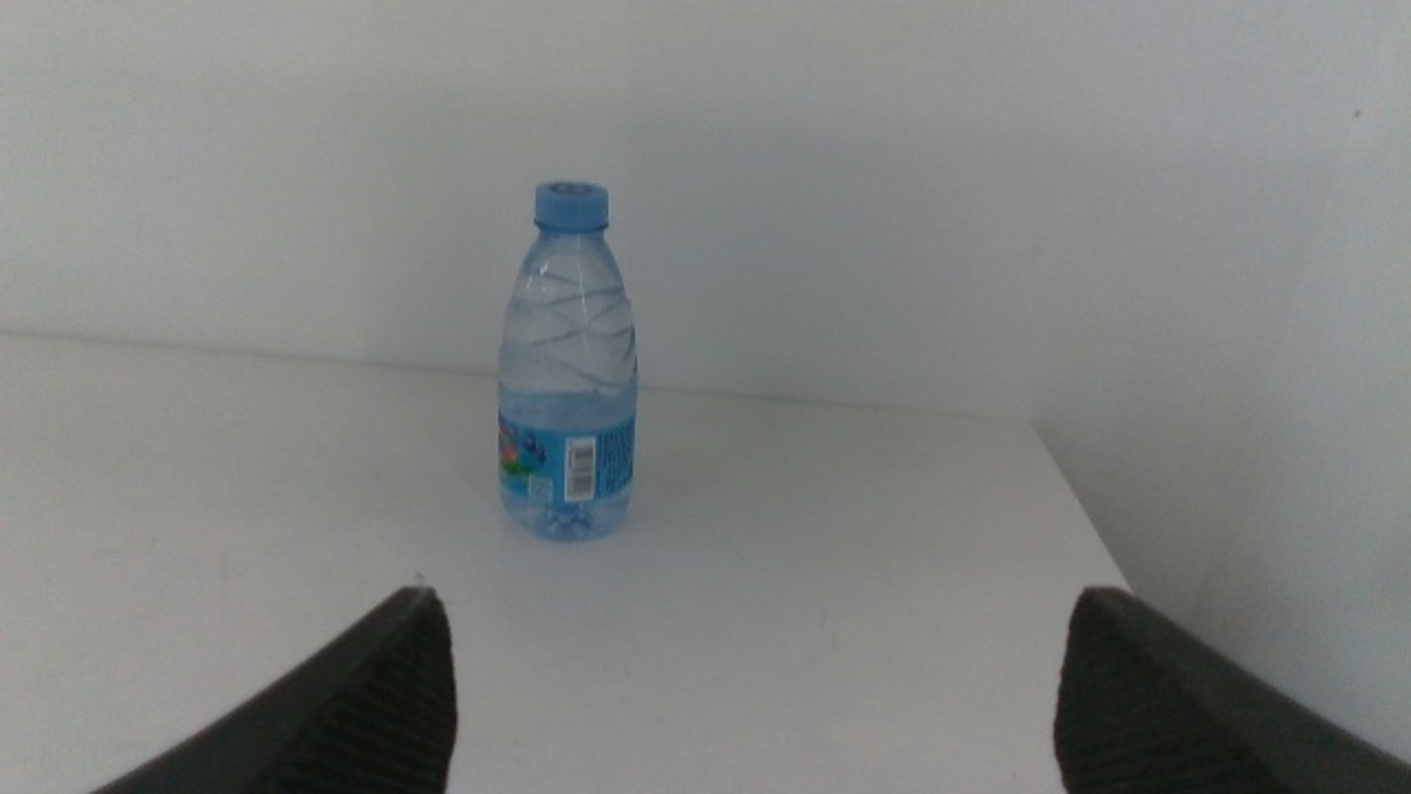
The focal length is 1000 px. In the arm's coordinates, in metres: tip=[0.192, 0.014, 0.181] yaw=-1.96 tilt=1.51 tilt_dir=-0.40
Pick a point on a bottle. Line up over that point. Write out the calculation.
Bottle: pixel (569, 334)
Going straight down, the gripper lands: below the picture
Offset right in the picture ≈ -0.059 m
Offset up in the picture ≈ 0.318 m
Picture right, in the arm's axes = (cos(yaw), sin(yaw)) = (cos(-1.96), sin(-1.96)) = (-0.379, -0.925)
Picture up, in the arm's axes = (-sin(yaw), cos(yaw)) = (0.925, -0.379)
Move = offset right × picture right + offset up × picture up = -0.059 × (-0.379, -0.925) + 0.318 × (0.925, -0.379) = (0.317, -0.066) m
Goal = tip + move = (0.192, 0.014) + (0.317, -0.066) = (0.509, -0.052) m
Length of the move = √(0.317² + (-0.066)²) = 0.324 m
Lined up before moving (within 0.02 m)? 0.324 ≥ 0.02, so no
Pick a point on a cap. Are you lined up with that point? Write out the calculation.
Cap: pixel (569, 201)
Going straight down, the gripper lands: below the picture
Offset right in the picture ≈ -0.064 m
Offset up in the picture ≈ 0.326 m
Picture right, in the arm's axes = (cos(yaw), sin(yaw)) = (cos(-1.96), sin(-1.96)) = (-0.379, -0.925)
Picture up, in the arm's axes = (-sin(yaw), cos(yaw)) = (0.925, -0.379)
Move = offset right × picture right + offset up × picture up = -0.064 × (-0.379, -0.925) + 0.326 × (0.925, -0.379) = (0.326, -0.064) m
Goal = tip + move = (0.192, 0.014) + (0.326, -0.064) = (0.518, -0.050) m
Length of the move = √(0.326² + (-0.064)²) = 0.332 m
Lined up (within 0.02 m)? 0.332 ≥ 0.02, so no
